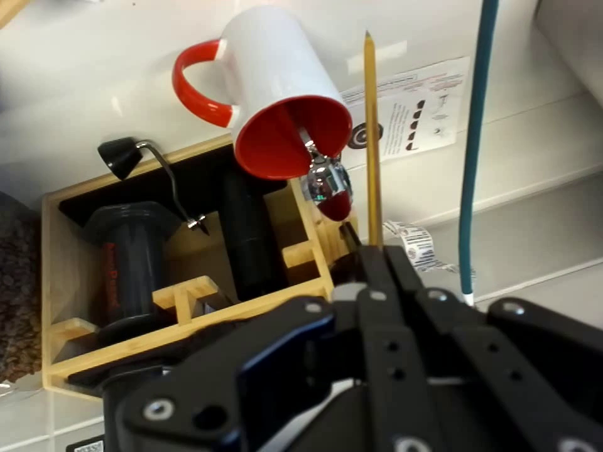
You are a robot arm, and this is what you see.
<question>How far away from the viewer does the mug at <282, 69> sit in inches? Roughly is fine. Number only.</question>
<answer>13</answer>
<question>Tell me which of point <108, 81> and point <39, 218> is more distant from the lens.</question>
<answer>point <39, 218></answer>
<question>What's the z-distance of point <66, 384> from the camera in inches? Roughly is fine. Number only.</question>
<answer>15</answer>
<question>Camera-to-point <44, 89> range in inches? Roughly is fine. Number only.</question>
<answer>15</answer>
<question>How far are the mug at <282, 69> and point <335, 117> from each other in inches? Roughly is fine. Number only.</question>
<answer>2</answer>
